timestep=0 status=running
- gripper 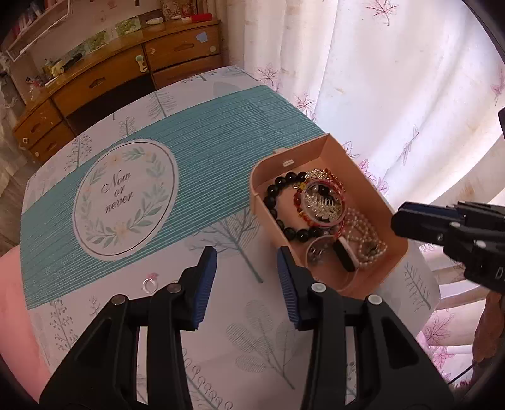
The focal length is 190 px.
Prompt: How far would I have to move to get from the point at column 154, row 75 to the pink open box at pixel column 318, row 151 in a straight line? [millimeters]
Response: 828

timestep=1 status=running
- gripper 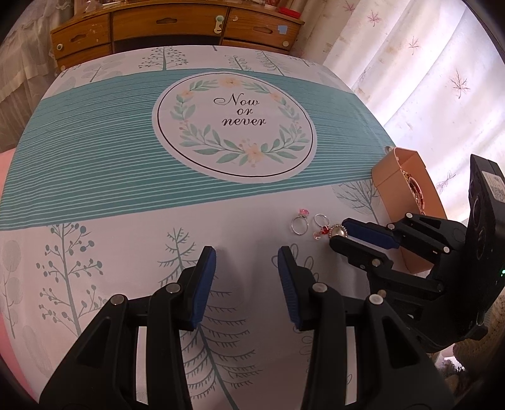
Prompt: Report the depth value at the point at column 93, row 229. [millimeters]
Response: 117

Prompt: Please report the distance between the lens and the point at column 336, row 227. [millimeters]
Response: 166

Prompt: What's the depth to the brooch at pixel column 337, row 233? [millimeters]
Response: 161

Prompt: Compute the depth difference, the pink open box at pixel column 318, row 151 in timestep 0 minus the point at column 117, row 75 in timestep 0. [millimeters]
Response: -322

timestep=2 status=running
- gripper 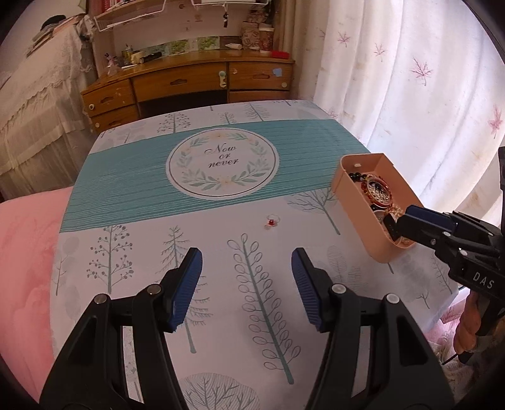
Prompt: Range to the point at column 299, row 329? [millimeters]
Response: 167

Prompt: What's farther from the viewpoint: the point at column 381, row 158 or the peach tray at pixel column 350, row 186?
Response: point at column 381, row 158

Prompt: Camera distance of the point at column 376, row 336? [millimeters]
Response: 49

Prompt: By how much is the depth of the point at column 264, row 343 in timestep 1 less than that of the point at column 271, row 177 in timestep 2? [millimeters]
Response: 199

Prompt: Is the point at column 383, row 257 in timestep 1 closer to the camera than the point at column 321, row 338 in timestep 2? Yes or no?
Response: Yes

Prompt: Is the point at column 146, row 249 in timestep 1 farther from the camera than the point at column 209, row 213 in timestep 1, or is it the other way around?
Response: point at column 209, row 213 in timestep 1

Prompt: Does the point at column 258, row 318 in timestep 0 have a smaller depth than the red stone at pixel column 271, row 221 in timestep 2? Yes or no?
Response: Yes

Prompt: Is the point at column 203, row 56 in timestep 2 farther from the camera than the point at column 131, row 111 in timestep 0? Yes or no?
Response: Yes

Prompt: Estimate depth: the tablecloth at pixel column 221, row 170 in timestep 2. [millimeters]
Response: 319

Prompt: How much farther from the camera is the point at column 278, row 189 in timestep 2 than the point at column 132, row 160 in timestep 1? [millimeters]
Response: 143

